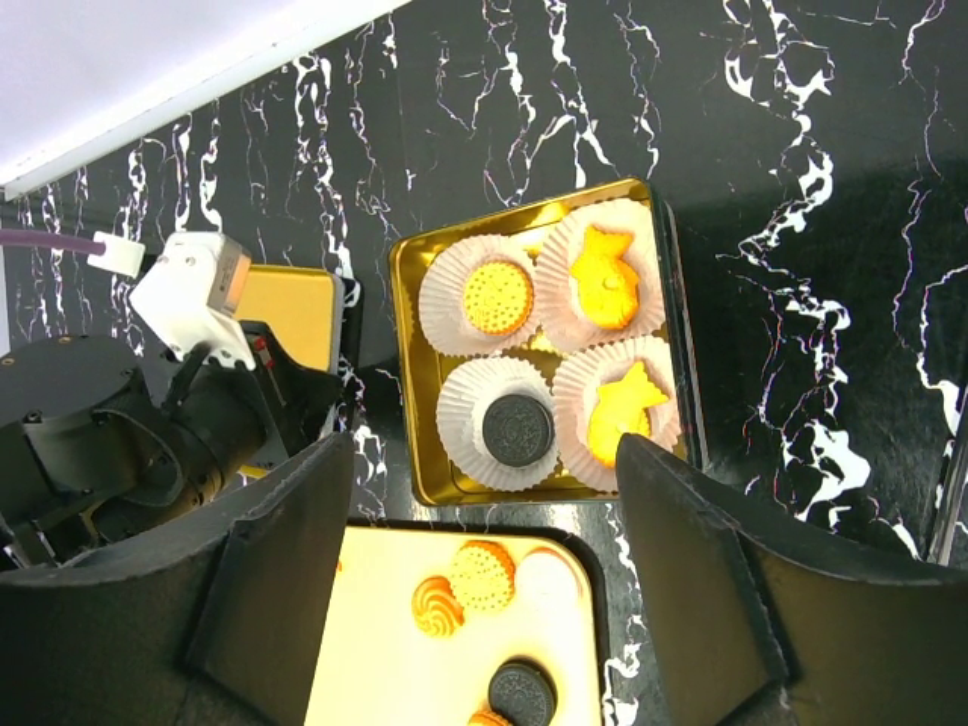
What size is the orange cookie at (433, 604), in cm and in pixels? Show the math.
Real span ≈ 4.0 cm
Opposite edges: (422, 583), (449, 635)
Span in the image = √((449 − 422)² + (635 − 583)²) = 59 px
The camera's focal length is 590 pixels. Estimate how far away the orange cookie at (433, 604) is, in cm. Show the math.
Depth = focal length × real span / span in the image = 590 × 4.0 / 59 = 40.0 cm
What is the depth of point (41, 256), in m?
0.671
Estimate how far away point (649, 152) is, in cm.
35.4
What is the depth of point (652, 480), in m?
0.118
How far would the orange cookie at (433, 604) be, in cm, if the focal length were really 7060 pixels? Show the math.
Depth = focal length × real span / span in the image = 7060 × 4.0 / 59 = 478.6 cm
